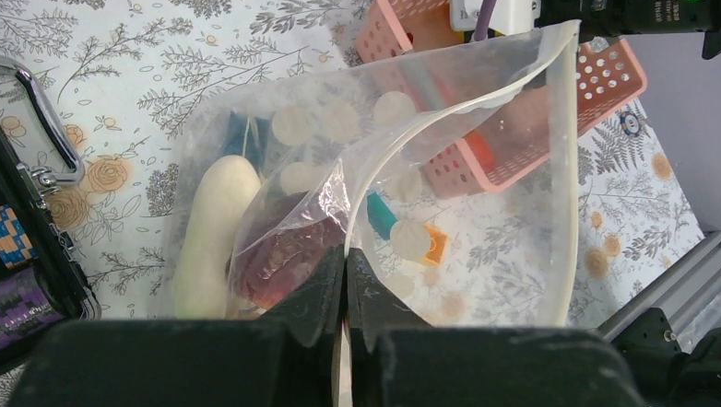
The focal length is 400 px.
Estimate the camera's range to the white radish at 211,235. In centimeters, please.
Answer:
27.5 centimeters
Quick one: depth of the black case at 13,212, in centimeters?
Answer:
24.1 centimeters
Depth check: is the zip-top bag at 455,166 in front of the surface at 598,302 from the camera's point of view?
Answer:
Yes
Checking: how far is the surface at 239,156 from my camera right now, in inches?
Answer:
11.9 inches
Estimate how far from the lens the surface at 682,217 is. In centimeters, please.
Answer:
58.1 centimeters
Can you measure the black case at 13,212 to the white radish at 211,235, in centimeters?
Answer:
12.0 centimeters
